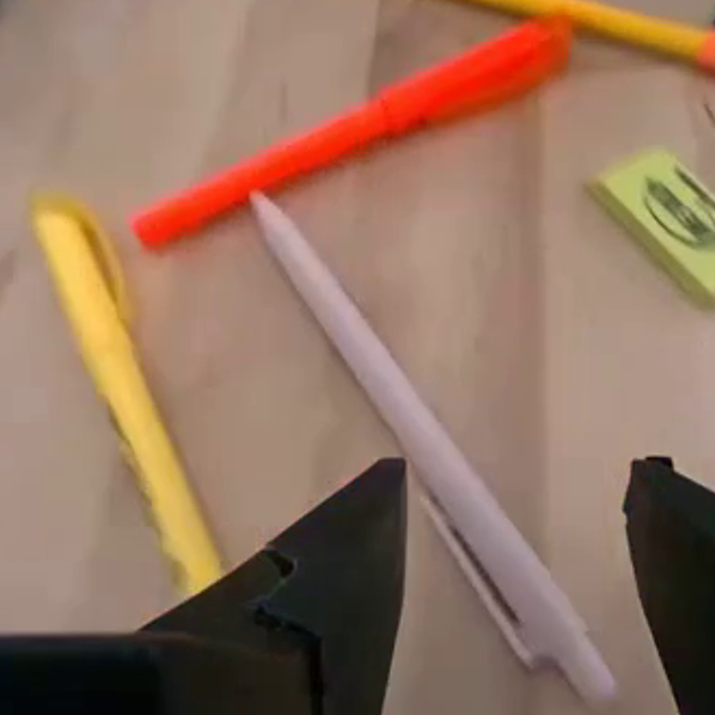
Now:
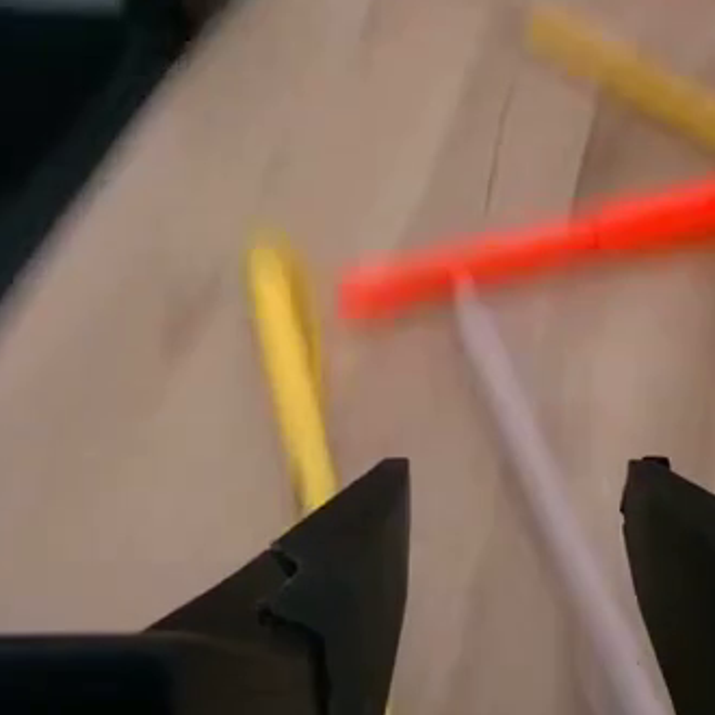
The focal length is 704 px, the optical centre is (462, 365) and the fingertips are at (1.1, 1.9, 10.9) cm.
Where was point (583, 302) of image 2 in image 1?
[391, 178]
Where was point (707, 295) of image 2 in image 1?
[512, 145]
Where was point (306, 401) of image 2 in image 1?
[117, 343]
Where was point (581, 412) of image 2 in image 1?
[401, 286]
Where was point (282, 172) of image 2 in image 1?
[70, 135]
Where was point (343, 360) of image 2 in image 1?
[149, 291]
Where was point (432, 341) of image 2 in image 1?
[239, 250]
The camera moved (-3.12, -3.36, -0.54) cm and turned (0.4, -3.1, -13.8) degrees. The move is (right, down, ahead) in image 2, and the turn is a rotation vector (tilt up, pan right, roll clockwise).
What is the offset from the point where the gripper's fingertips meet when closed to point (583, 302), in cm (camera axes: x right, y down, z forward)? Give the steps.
Same point in image 1: (391, 178)
Lens distortion: small
Corrected for the turn = (391, 178) rotated by (-0.4, 3.1, 13.8) degrees = (475, 177)
Parallax in y = 177 − 302 = -125 px
Pixels from centre = 177 − 365 = -188 px
Depth = (focal length × move down − pixels from centre × move ahead) / parallax = (704 × (-3.36) − (-188) × (-0.54)) / (-125) = (-2365.44 − 101.52) / (-125) = -2466.96 / (-125) = 19.7 cm
Right of the camera = (x − centre x) × depth / focal length = (583 − 462) × 19.7 / 704 = 3.4 cm
Down from the camera = (y − centre y) × depth / focal length = (302 − 365) × 19.7 / 704 = -1.8 cm
From the fingertips = (right, down, depth) − fingertips = (3.4, -1.8, 19.7) − (1.1, 1.9, 10.9) = (2.3, -3.7, 8.8) cm
Is that point where the fingertips would close? no
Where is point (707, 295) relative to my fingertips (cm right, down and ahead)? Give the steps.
Same point in image 1: (512, 145)
Lens distortion: small
Corrected for the turn = (512, 145) rotated by (-0.4, 3.1, 13.8) degrees = (601, 172)
Parallax in y = 172 − 295 = -123 px
Pixels from centre = 172 − 365 = -193 px
Depth = (focal length × move down − pixels from centre × move ahead) / parallax = (704 × (-3.36) − (-193) × (-0.54)) / (-123) = (-2365.44 − 104.22) / (-123) = -2469.66 / (-123) = 20.1 cm
Right of the camera = (x − centre x) × depth / focal length = (707 − 462) × 20.1 / 704 = 7.0 cm
Down from the camera = (y − centre y) × depth / focal length = (295 − 365) × 20.1 / 704 = -2.0 cm
From the fingertips = (right, down, depth) − fingertips = (7.0, -2.0, 20.1) − (1.1, 1.9, 10.9) = (5.9, -3.9, 9.2) cm
Is that point where the fingertips would close? no
